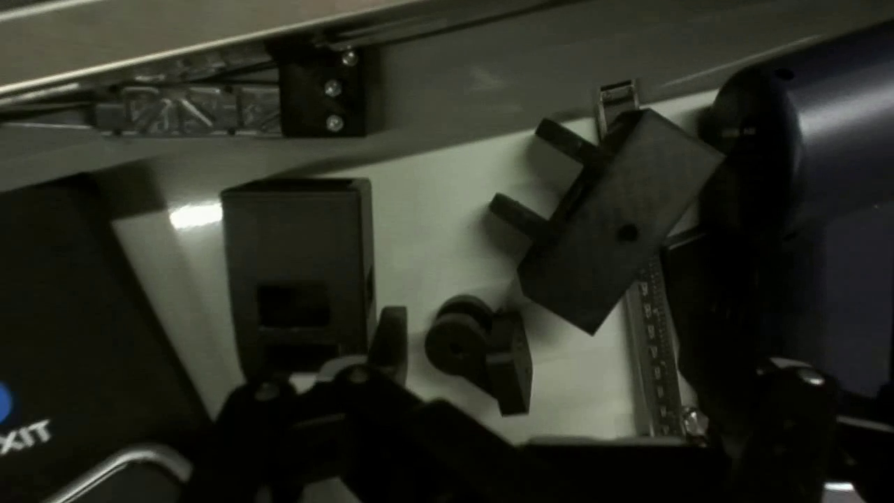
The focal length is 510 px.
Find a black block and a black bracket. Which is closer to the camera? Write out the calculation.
Black block: pixel (650, 166), depth: about 17.5 cm
Black bracket: pixel (476, 339), depth: about 19.5 cm
Depths: 17.5 < 19.5
Closer to the camera: black block
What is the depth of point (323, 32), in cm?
12.9
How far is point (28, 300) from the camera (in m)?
0.180
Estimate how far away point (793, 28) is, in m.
0.201
